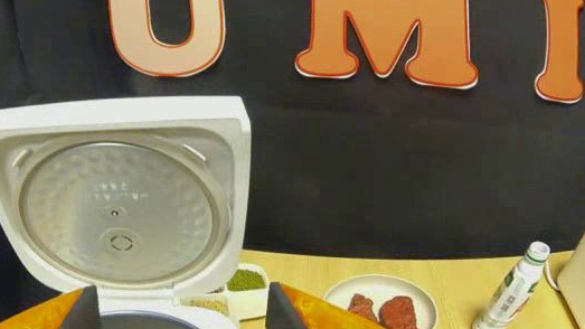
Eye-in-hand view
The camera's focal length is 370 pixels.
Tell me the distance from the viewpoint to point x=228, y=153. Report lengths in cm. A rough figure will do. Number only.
27

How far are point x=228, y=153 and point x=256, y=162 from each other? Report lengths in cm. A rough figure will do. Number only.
47

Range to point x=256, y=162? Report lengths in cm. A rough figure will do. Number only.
74

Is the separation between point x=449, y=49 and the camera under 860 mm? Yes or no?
yes

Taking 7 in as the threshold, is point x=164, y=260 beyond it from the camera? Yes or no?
yes

